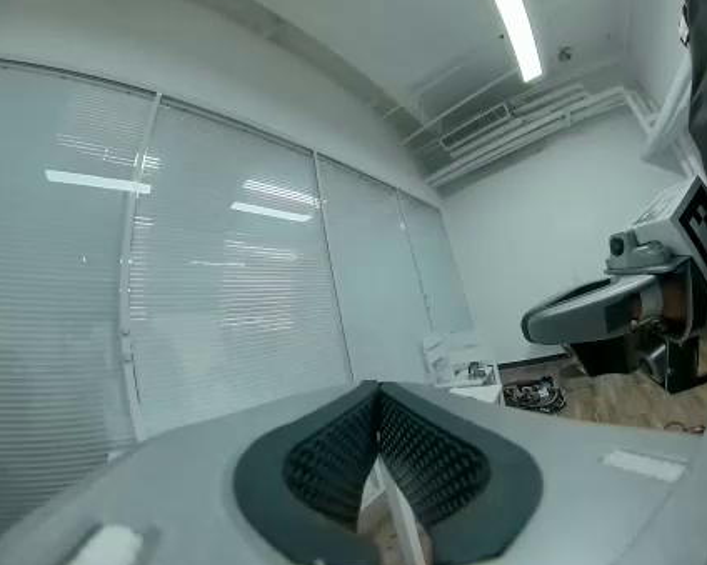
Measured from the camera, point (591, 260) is 2.24m away.
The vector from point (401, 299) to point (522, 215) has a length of 2.12m.
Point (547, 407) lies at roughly 1.57m from the camera.
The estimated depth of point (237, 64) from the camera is 1.40m.
